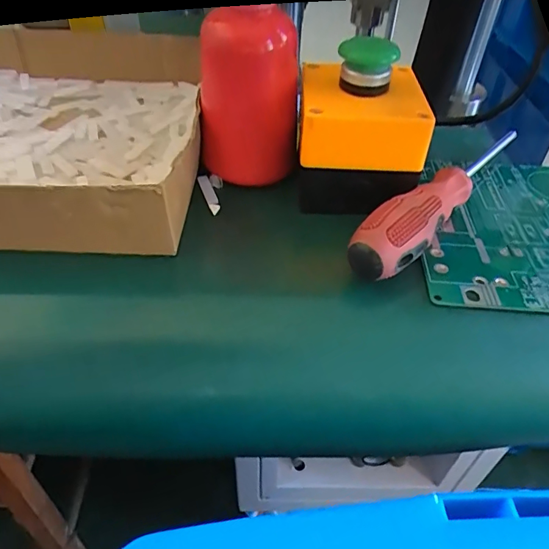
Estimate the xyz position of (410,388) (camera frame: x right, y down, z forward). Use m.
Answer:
(0.069, 0.058, 0.242)

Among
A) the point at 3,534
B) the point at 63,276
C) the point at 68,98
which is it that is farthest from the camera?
the point at 3,534

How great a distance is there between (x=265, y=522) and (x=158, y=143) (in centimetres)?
26.4

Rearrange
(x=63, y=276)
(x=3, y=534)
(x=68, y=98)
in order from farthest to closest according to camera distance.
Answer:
1. (x=3, y=534)
2. (x=68, y=98)
3. (x=63, y=276)

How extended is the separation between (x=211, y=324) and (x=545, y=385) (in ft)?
0.570

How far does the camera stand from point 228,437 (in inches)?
10.21

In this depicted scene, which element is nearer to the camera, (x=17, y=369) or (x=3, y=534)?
(x=17, y=369)

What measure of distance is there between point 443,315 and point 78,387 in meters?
0.193

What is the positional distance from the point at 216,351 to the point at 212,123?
0.138m

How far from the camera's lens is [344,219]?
0.292m

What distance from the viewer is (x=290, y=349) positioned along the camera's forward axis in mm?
252

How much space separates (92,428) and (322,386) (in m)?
0.120

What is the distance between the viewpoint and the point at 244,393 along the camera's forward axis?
24.7 centimetres

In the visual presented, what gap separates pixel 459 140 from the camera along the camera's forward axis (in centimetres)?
39.4

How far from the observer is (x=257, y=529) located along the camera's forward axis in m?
0.221

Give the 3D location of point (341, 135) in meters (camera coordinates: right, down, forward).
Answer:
(0.036, -0.076, 0.258)

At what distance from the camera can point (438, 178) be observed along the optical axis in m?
0.287

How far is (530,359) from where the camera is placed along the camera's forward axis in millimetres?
238

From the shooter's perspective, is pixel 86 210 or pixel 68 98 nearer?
pixel 86 210

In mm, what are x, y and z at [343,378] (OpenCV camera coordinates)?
(35, 53, 244)

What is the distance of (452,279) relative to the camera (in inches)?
10.06

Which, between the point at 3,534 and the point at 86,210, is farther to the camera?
the point at 3,534

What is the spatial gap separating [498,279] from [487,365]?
0.048 meters
